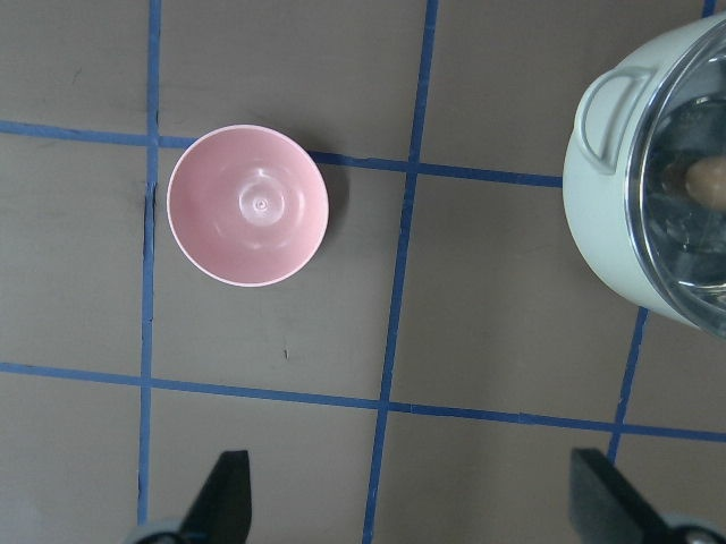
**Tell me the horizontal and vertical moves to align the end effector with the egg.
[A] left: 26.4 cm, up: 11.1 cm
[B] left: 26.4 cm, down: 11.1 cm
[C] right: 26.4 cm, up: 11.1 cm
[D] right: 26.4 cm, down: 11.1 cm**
[C]

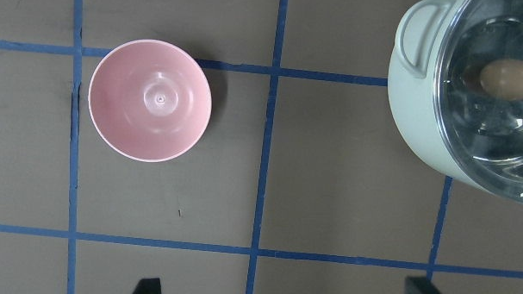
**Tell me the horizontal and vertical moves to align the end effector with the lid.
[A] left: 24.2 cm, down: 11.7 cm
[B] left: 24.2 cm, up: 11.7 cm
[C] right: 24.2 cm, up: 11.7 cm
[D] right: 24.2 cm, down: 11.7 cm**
[C]

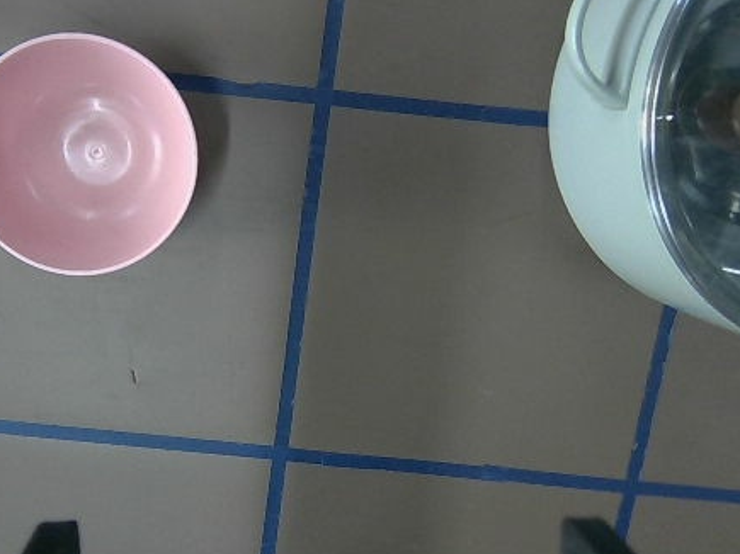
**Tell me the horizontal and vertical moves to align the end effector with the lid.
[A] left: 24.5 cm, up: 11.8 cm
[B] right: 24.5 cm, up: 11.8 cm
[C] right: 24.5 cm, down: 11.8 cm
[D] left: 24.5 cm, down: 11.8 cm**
[B]

